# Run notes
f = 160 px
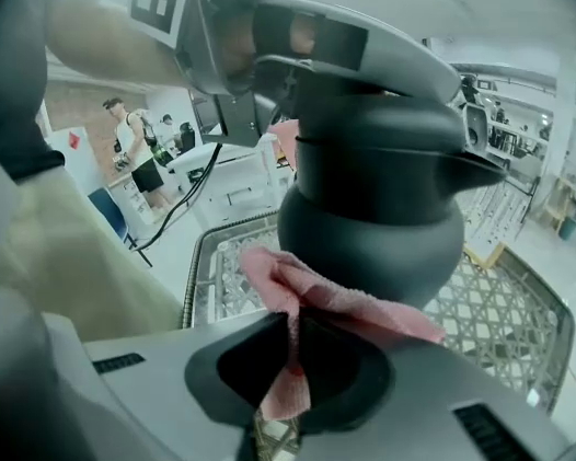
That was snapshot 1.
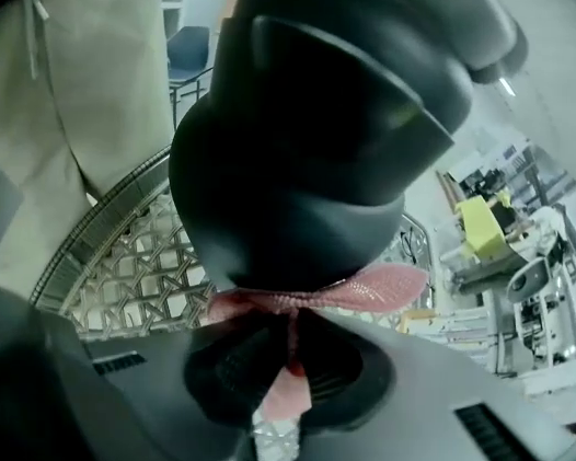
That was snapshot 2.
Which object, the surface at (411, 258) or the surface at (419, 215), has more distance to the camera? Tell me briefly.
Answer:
I think the surface at (419, 215).
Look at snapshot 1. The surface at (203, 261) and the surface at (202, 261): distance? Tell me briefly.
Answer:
2 millimetres
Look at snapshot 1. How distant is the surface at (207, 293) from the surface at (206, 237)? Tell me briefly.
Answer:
Roughly 153 millimetres in a straight line.
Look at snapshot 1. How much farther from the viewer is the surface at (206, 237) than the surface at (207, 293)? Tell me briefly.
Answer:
Depth difference is 110 millimetres.
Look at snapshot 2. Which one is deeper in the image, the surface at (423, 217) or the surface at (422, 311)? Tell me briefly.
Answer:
The surface at (423, 217), I'd say.
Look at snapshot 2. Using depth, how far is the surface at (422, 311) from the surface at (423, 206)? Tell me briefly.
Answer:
My estimate is 2521 millimetres.
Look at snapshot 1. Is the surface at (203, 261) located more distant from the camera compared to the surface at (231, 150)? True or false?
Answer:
false
